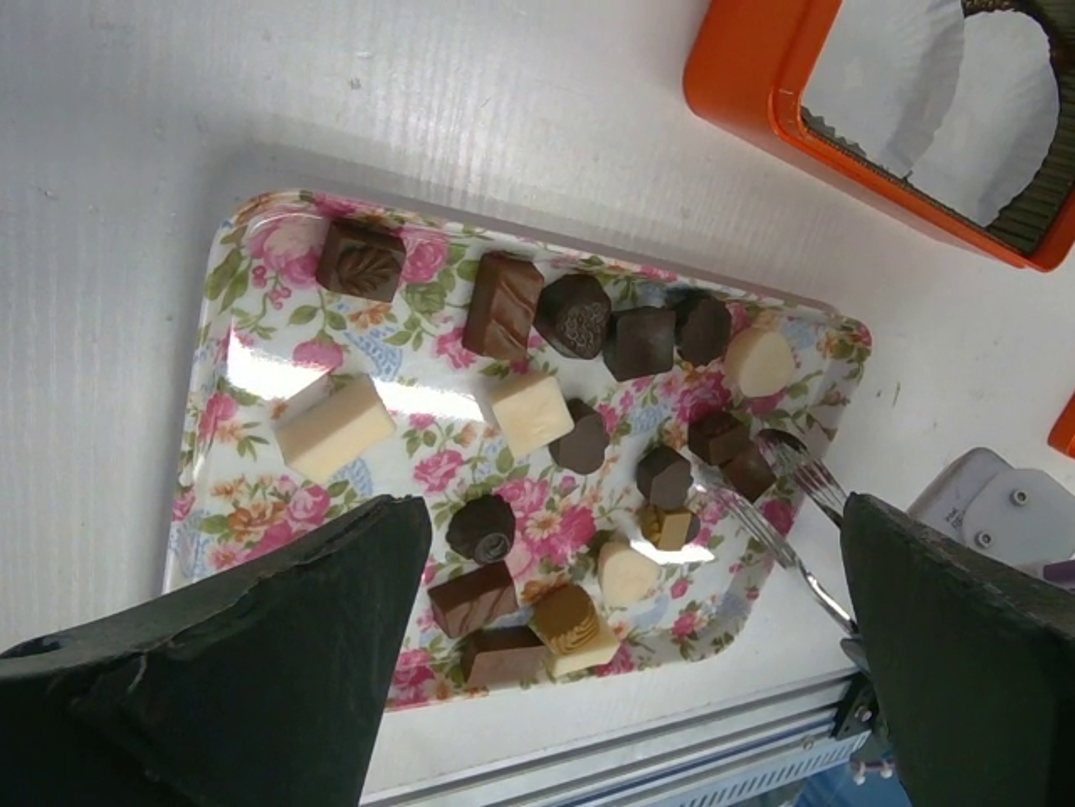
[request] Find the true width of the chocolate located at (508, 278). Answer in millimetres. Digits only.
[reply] 23
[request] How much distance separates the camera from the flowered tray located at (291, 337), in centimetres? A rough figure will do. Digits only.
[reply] 24
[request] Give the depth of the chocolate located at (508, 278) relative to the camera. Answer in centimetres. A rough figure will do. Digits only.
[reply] 25
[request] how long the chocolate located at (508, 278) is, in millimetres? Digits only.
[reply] 36
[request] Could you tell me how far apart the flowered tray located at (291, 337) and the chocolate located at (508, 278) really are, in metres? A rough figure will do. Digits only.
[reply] 0.07
